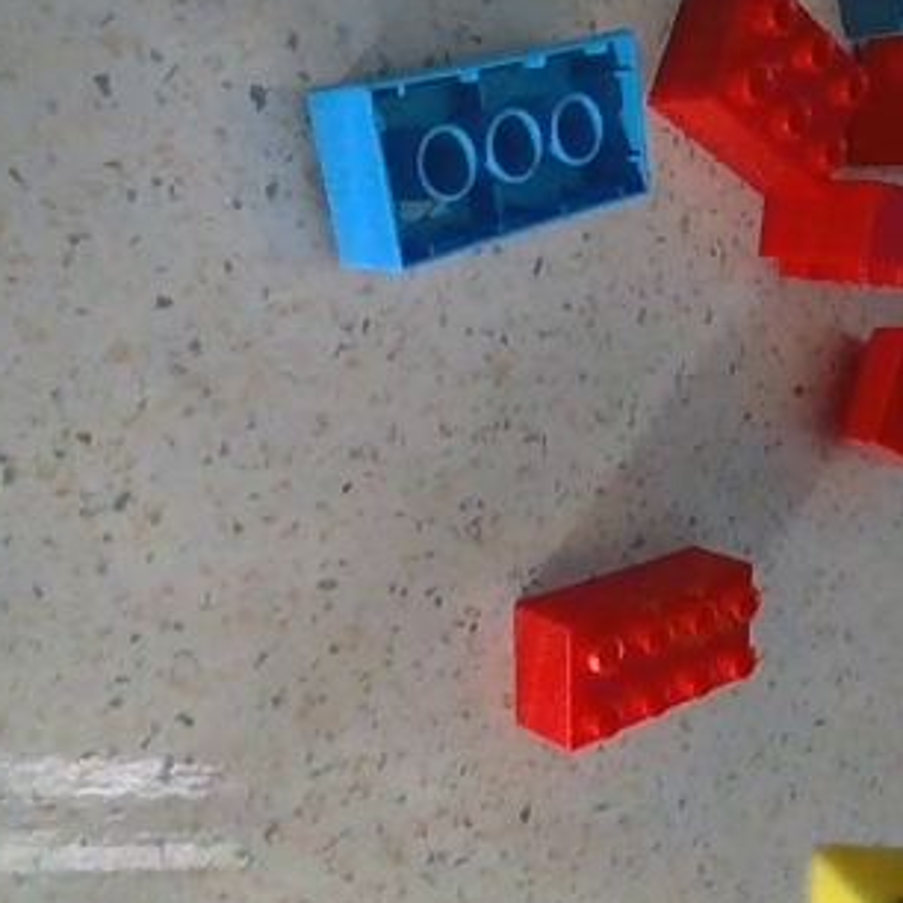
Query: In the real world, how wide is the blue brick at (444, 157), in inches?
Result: 1.2 in
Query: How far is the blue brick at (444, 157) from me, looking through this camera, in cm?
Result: 20.3 cm
